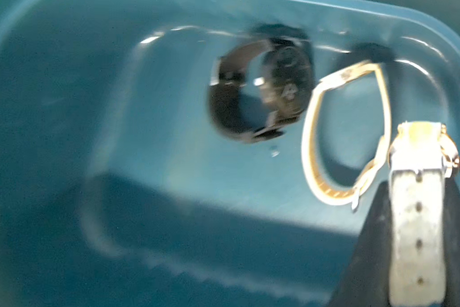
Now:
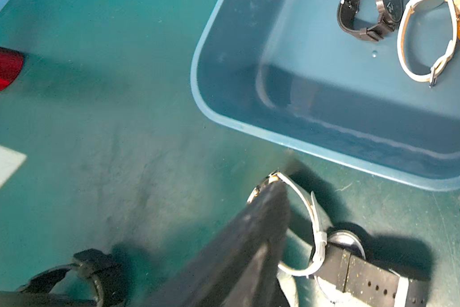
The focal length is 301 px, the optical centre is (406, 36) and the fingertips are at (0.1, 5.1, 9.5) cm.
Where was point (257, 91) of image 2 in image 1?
[86, 231]
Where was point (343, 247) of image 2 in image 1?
out of view
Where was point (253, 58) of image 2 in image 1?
[71, 175]
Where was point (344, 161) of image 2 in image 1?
out of view
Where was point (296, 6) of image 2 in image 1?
[146, 74]
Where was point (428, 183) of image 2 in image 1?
out of view
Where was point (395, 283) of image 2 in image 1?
out of view
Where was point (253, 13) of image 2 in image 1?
[54, 112]
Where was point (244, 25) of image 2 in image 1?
[36, 139]
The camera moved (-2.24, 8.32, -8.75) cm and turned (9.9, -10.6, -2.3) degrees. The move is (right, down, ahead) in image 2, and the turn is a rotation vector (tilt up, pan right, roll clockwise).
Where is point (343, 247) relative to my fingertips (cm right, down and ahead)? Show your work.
Same point in image 1: out of view, so can't triangulate
Estimated depth: about 22.2 cm
Right of the camera: about -4.7 cm
Down from the camera: about 14.6 cm
From the fingertips = (right, down, depth) - fingertips = (-4.7, 14.6, 22.2) - (0.1, 5.1, 9.5) = (-4.8, 9.5, 12.7) cm
Is that point where the fingertips would close? no
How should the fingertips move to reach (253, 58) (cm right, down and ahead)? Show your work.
Same point in image 1: (71, 175)
Lens distortion: small
With the camera's turn undone = (71, 175) rotated by (-9.9, 10.6, 2.3) degrees = (149, 201)
Shift in y = 201 - 58 = 143 px
Pixels from centre = 201 - 36 = 165 px
Depth = (focal length * move down - pixels from centre * move ahead) / shift = (301 * 8.32 - 165 * (-8.75)) / 143 = (2504.32 - (-1443.75)) / 143 = 3948.07 / 143 = 27.6 cm
Right of the camera = (x - centre x) * depth / focal length = (253 - 406) * 27.6 / 301 = -14.0 cm
Down from the camera = (y - centre y) * depth / focal length = (58 - 36) * 27.6 / 301 = 2.0 cm
From the fingertips = (right, down, depth) - fingertips = (-14.0, 2.0, 27.6) - (0.1, 5.1, 9.5) = (-14.1, -3.1, 18.1) cm
Is that point where the fingertips would close? no
